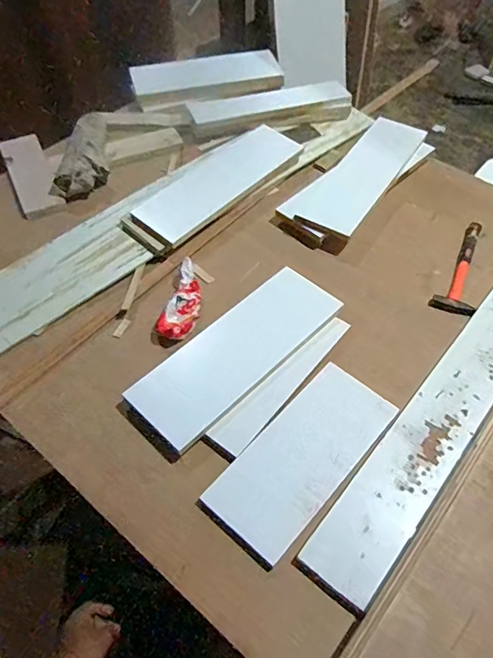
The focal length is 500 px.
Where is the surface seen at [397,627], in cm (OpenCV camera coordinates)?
(22.8, 44.9, 72.5)

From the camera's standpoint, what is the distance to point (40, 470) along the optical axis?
89.4 cm

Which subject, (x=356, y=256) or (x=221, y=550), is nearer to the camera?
(x=221, y=550)

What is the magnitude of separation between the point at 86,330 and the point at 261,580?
1.976ft

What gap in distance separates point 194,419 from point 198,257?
419 mm

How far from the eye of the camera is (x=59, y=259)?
115.3cm

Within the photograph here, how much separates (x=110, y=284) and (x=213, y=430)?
43.9cm

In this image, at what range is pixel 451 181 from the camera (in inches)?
50.89

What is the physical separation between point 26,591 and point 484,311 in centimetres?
101.1

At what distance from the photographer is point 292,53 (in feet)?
5.795

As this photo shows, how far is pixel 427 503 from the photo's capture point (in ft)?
2.600

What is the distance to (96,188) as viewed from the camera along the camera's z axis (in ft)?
4.269

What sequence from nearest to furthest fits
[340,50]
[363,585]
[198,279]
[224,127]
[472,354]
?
[363,585] < [472,354] < [198,279] < [224,127] < [340,50]

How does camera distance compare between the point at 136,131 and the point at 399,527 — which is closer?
the point at 399,527

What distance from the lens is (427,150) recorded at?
1367 millimetres

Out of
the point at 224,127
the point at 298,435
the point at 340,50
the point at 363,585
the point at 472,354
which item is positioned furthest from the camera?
the point at 340,50

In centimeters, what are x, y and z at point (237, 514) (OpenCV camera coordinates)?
(-1.5, 30.8, 80.9)

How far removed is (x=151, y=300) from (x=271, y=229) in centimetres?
36.0

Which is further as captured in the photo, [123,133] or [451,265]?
[123,133]

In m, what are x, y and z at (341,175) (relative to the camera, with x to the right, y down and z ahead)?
(0.243, -0.389, 1.283)

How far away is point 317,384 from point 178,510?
0.340 metres

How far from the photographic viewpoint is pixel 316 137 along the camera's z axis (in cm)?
139.5

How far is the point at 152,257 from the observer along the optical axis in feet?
3.741
